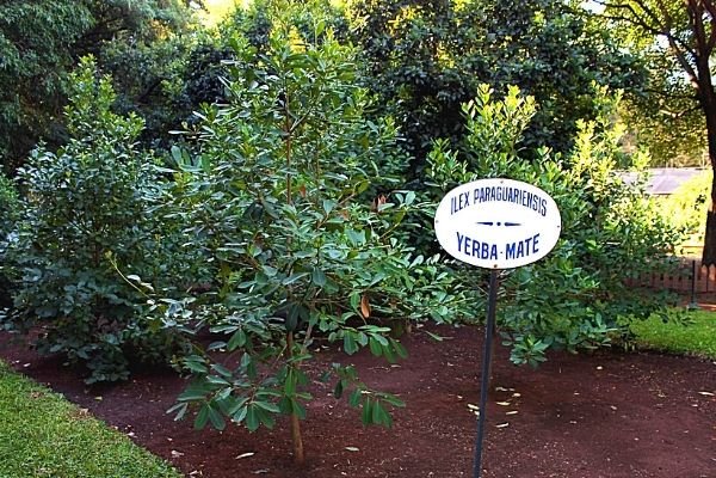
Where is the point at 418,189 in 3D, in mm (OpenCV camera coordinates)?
(558, -459, 6004)

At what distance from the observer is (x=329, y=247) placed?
2537 millimetres

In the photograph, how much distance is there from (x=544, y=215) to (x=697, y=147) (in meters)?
13.5

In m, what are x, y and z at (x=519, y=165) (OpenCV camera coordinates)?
(1.07, -0.49, 4.29)

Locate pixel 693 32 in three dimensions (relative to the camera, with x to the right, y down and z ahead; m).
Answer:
(5.97, -3.66, 11.51)

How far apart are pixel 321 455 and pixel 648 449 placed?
1.80 meters

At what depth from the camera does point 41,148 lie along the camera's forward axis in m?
4.86

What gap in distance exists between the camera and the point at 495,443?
3.62 meters

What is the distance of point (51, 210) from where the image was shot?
186 inches

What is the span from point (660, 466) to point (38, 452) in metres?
3.20

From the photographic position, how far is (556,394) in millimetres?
4551

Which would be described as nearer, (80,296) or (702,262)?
(80,296)

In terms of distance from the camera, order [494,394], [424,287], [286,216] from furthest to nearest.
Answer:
1. [494,394]
2. [424,287]
3. [286,216]

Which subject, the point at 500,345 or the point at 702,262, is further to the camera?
the point at 702,262

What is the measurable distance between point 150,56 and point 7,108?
2.23 meters

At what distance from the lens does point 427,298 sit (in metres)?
3.15

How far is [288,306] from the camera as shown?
2.71m

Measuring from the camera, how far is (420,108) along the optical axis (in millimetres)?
6039

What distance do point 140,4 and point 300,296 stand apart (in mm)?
8942

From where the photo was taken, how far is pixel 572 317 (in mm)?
4320

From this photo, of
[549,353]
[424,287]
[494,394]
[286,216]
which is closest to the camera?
[286,216]

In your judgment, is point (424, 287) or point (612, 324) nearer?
point (424, 287)

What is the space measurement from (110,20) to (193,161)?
26.8 feet
